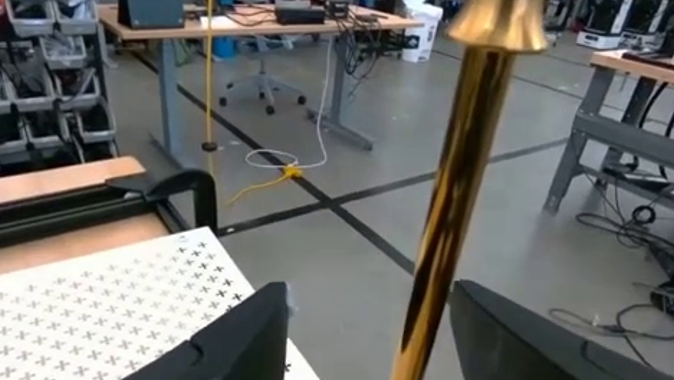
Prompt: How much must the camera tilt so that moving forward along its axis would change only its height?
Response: 64 deg

